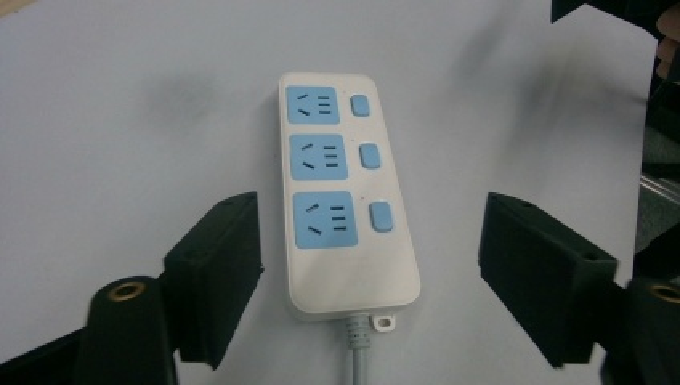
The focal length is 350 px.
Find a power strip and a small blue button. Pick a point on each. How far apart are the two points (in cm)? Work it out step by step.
Power strip: pixel (353, 268), depth ≈ 18.5 cm
Small blue button: pixel (380, 212), depth ≈ 20.2 cm
Difference across the image ≈ 3.3 cm
Depth difference = 20.2 - 18.5 = 1.7 cm
Distance = √(difference across the image² + depth difference²) = √(3.3² + 1.7²) = 3.7 cm
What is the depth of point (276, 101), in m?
0.27
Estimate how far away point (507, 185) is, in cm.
26.6
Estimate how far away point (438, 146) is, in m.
0.27
